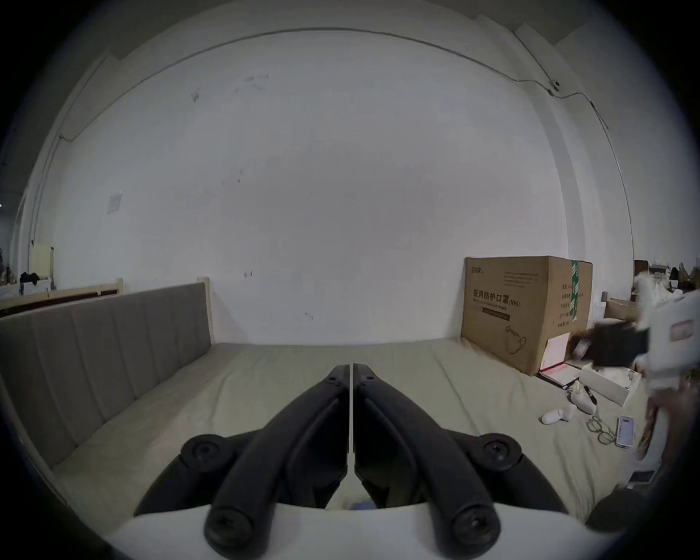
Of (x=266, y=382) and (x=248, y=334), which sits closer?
(x=266, y=382)

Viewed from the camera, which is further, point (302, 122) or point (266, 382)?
point (302, 122)

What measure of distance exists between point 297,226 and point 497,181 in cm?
137.5

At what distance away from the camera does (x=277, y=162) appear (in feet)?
3.341

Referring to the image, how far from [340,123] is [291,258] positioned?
2.851ft

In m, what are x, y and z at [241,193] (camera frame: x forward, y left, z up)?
(1.012, 0.614, 0.488)

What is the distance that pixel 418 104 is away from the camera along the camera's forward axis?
1051 millimetres

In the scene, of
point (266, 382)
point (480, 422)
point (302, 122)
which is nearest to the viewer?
point (480, 422)

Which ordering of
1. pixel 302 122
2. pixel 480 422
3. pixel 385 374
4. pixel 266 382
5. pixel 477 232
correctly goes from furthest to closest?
pixel 477 232, pixel 302 122, pixel 385 374, pixel 266 382, pixel 480 422

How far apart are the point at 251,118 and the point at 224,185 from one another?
0.494 metres

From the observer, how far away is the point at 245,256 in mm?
1041

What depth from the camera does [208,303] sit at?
3.298 ft

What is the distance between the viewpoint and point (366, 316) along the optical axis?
3.680 ft

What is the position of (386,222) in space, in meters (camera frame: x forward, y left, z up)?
(1.099, -0.199, 0.311)

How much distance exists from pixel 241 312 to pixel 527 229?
2.001 metres

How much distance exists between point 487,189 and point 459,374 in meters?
1.172

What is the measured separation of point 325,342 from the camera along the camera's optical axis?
1108 millimetres

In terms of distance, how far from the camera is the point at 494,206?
3.721 ft

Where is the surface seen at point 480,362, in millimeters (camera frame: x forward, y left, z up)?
(789, -600, -380)

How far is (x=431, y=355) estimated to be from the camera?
0.933m

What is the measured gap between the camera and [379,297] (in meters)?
1.123

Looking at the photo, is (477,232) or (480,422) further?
(477,232)

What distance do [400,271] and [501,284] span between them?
0.543 meters
